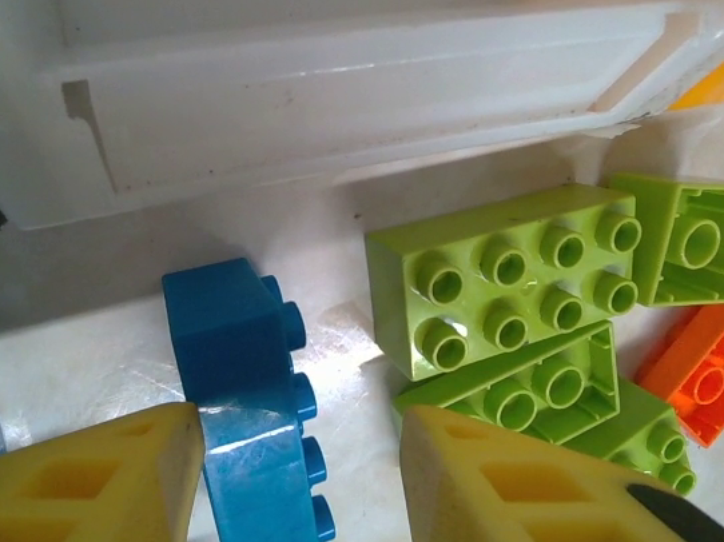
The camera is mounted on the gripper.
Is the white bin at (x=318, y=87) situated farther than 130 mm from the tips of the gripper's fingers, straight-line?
no

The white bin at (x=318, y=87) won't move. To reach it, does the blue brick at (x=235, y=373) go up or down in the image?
up

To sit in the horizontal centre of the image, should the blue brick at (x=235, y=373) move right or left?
right

